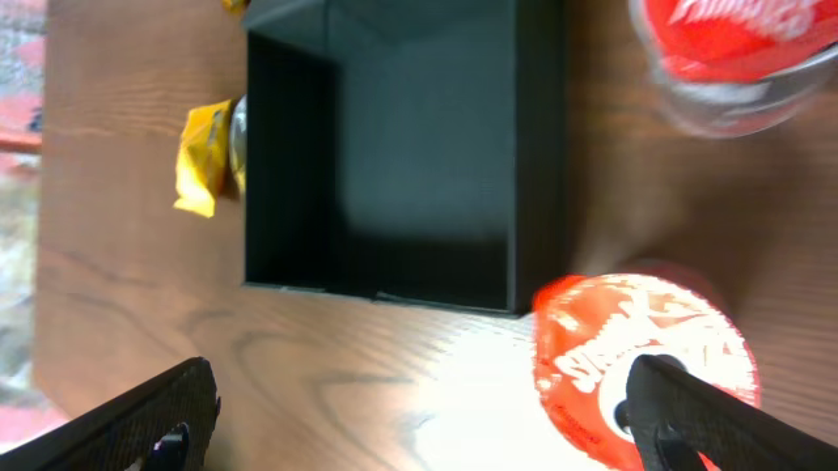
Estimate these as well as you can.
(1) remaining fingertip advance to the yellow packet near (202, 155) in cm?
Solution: 32.7
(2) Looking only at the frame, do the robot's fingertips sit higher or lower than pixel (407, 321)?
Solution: lower
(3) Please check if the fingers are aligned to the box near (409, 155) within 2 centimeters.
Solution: yes
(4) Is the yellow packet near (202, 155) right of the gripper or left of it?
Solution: left
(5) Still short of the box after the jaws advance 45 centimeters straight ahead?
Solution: no
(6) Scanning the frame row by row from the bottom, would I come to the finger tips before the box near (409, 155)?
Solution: yes
